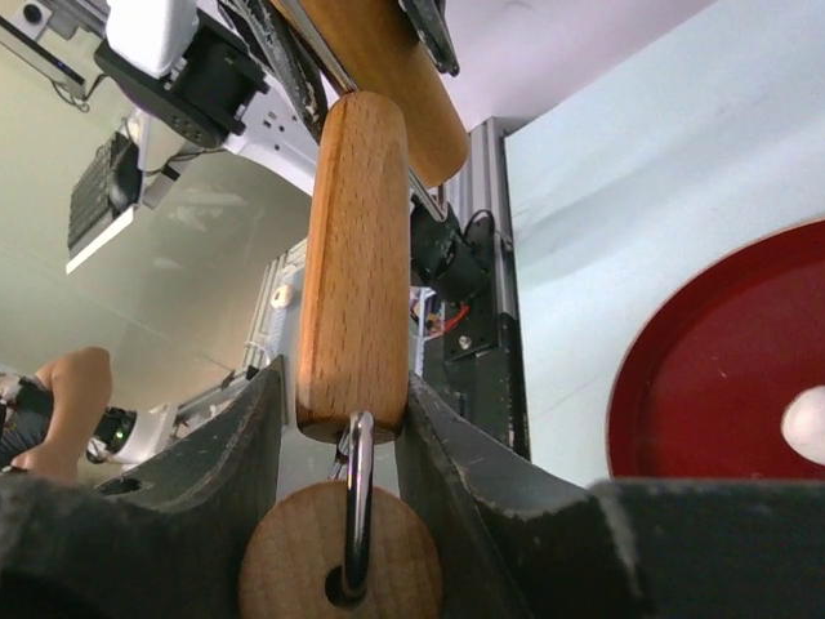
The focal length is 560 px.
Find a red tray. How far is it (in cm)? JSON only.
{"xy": [767, 329], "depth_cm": 40.8}
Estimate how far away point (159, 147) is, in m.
0.909
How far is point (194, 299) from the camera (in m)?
1.835
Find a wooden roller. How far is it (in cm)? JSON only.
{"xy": [353, 341], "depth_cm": 11.1}
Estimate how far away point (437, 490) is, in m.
0.089
